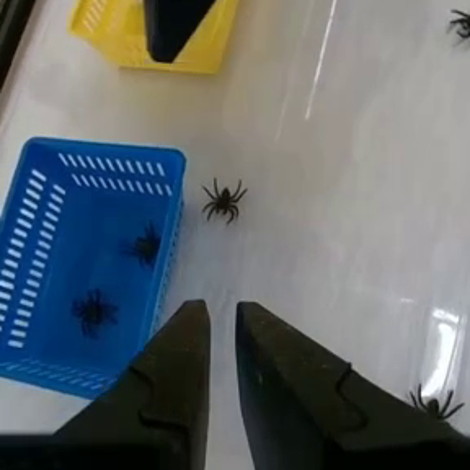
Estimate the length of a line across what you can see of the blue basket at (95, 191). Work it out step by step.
Physical span ≈ 15.3 cm
Edge pixels: (46, 387), (107, 144)
Apparent span = √((107 − 46)² + (387 − 144)²) = 251 px
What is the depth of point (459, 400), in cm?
29.5
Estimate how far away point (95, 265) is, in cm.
37.3
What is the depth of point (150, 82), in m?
0.413
